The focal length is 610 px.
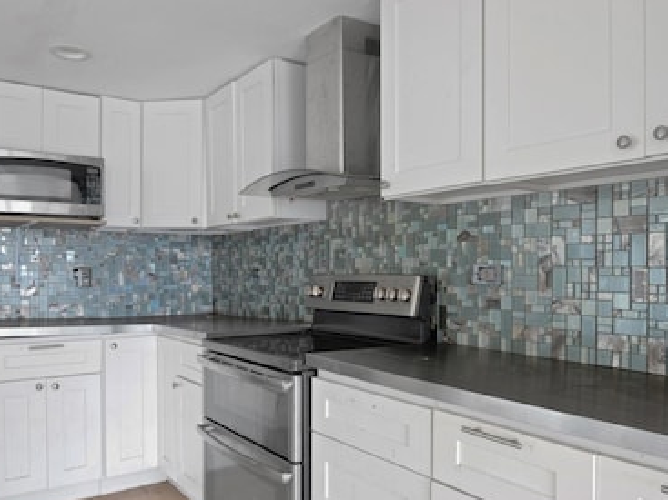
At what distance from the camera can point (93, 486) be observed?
3083 mm

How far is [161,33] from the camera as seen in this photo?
2521mm

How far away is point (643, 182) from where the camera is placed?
166 cm

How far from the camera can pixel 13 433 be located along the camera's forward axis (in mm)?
2845

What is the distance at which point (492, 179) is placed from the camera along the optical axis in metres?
1.70

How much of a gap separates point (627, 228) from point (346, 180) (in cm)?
97

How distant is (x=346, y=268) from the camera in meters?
2.82

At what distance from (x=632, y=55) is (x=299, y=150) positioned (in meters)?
1.69

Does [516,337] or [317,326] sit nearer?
[516,337]

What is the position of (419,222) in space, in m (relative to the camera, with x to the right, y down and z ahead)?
(0.33, -0.11, 2.41)

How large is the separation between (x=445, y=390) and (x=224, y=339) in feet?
4.09

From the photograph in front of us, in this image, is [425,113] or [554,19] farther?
[425,113]

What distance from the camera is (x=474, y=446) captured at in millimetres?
1385

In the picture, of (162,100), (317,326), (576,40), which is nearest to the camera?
(576,40)

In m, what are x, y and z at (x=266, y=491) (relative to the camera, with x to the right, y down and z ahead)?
(-0.23, 0.82, 2.05)

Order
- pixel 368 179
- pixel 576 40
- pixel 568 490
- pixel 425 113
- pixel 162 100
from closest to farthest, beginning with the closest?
pixel 568 490 → pixel 576 40 → pixel 425 113 → pixel 368 179 → pixel 162 100

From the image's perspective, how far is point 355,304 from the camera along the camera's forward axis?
2592 mm

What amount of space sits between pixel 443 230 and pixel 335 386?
2.56 feet

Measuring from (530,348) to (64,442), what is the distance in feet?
7.51

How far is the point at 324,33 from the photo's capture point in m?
2.44

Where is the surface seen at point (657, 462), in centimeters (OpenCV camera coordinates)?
(55, 37, 105)

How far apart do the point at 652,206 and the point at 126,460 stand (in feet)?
8.89

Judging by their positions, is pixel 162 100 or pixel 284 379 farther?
pixel 162 100
